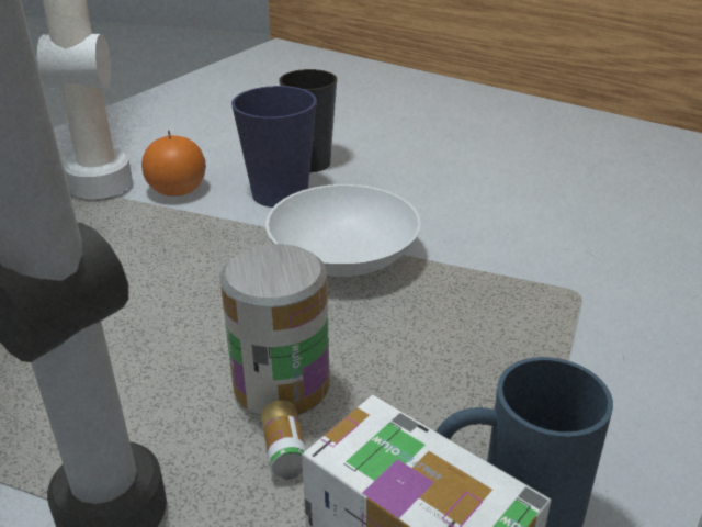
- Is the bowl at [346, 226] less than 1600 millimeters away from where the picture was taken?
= Yep.
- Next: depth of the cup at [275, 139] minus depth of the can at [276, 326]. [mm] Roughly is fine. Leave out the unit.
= 260
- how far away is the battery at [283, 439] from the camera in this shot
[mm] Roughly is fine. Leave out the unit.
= 508
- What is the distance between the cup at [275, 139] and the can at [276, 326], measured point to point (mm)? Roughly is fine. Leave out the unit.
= 310
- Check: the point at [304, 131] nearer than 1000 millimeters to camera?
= Yep.
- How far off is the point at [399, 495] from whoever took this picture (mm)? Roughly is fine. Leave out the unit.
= 406
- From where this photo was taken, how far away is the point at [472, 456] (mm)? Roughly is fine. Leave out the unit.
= 429
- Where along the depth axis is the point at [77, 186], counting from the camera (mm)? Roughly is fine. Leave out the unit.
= 824
